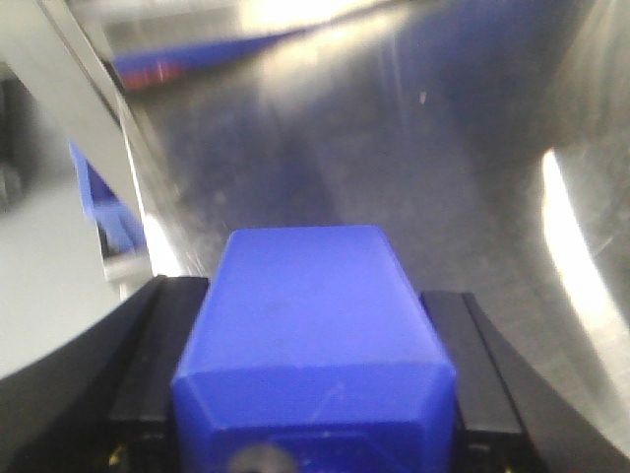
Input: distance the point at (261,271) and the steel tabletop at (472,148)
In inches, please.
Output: 13.6 inches
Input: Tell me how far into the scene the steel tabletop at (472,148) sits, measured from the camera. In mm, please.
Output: 410 millimeters
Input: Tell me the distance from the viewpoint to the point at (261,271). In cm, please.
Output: 10.6 centimeters
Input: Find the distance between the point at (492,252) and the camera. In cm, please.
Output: 36.3 centimeters
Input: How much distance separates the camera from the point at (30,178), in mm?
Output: 1332 millimeters
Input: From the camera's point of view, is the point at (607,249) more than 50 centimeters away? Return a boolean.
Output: false
